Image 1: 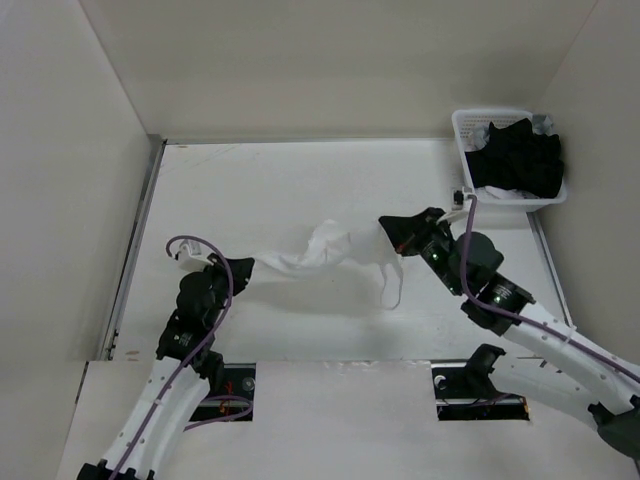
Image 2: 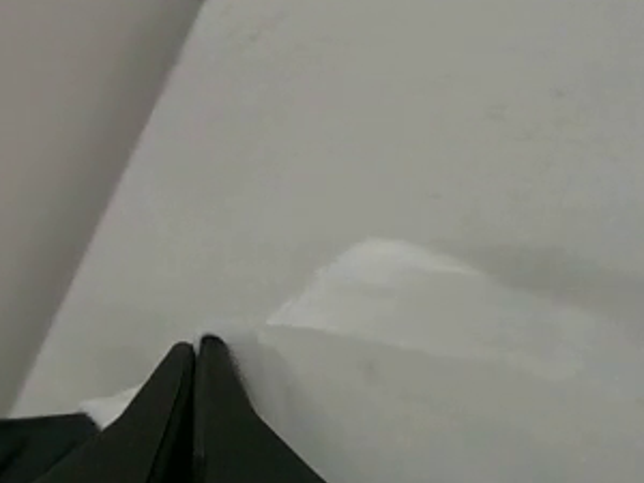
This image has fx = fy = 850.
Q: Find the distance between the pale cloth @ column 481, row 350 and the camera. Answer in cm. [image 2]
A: It's about 47.5 cm away.
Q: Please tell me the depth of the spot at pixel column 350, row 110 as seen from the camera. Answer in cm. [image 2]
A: 65.4 cm from the camera.
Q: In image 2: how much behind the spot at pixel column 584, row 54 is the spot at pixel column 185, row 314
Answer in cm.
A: 11.9 cm more distance.
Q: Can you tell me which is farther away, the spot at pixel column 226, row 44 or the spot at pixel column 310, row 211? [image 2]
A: Looks like the spot at pixel column 226, row 44.
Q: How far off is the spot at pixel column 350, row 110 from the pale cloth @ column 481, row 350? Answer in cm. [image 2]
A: Around 24.9 cm.
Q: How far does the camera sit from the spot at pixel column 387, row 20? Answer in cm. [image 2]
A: Close to 68.1 cm.
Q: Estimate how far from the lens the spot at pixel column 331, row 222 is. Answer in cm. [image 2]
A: Roughly 60.8 cm.
